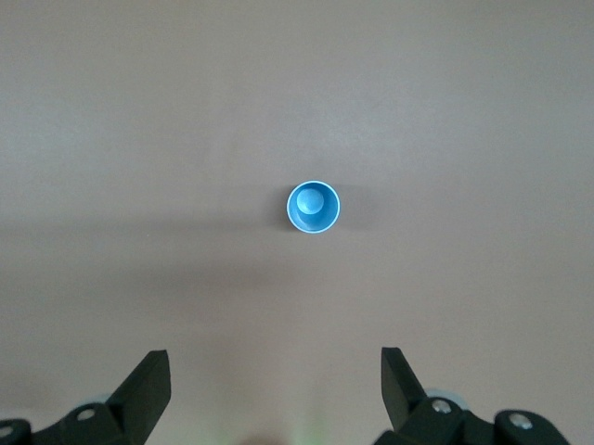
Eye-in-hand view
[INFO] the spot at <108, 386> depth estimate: 69.5cm
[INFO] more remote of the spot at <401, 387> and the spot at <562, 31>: The spot at <562, 31>
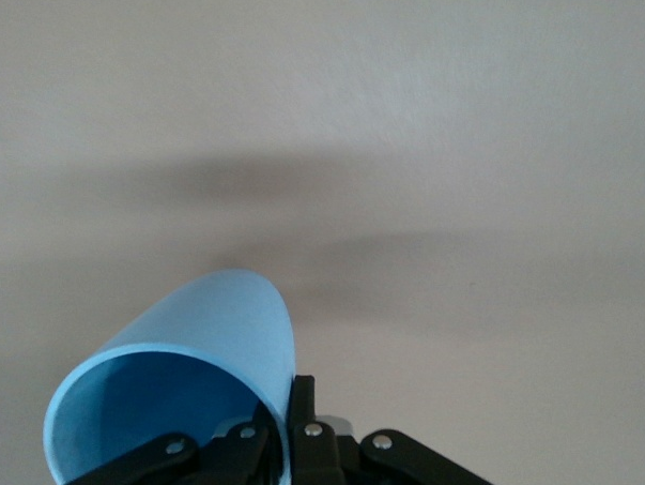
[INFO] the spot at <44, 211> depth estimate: 28.7cm
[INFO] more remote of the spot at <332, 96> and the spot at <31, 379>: The spot at <31, 379>
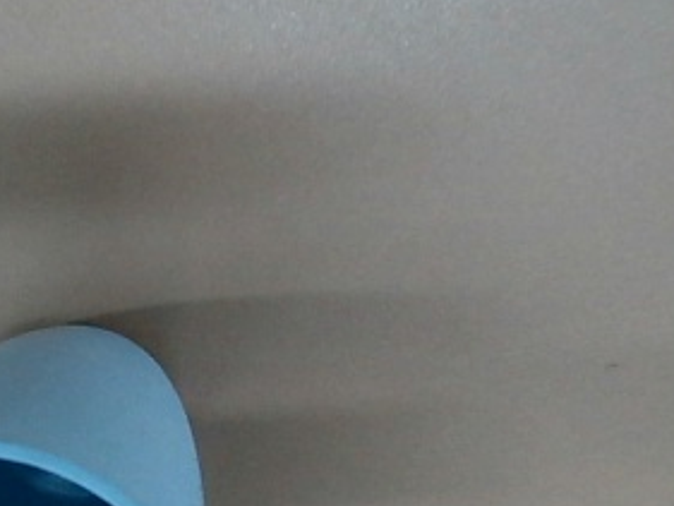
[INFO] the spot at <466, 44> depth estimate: 23.6cm
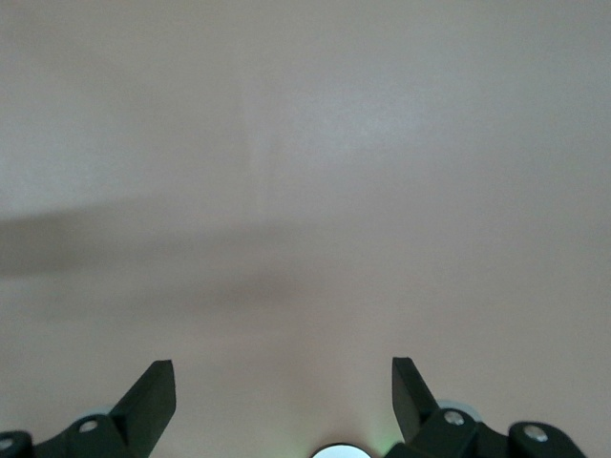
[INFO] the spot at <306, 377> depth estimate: 71.2cm
